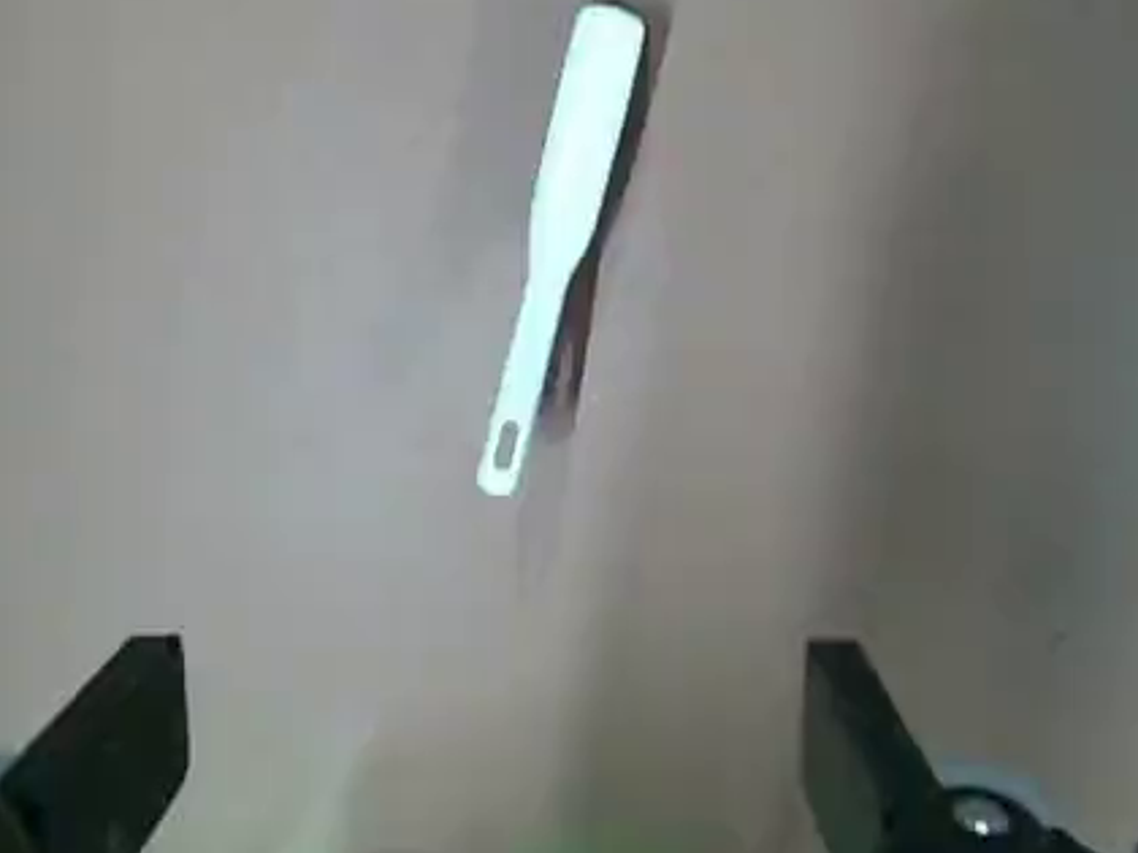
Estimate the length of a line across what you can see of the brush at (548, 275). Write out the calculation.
Real size ≈ 27.3 cm
Endpoints: (494, 493), (616, 7)
Apparent size = √((616 - 494)² + (493 - 7)²) = 501 px
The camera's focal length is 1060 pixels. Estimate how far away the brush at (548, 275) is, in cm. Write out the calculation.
Distance = focal length · real size / apparent size = 1060 · 27.3 / 501 = 57.8 cm
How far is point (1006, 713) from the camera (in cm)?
66.8
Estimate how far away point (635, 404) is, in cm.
65.4
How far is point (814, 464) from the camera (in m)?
0.651
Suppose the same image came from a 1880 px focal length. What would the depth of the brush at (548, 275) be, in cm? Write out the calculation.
Distance = focal length · real size / apparent size = 1880 · 27.3 / 501 = 102.4 cm
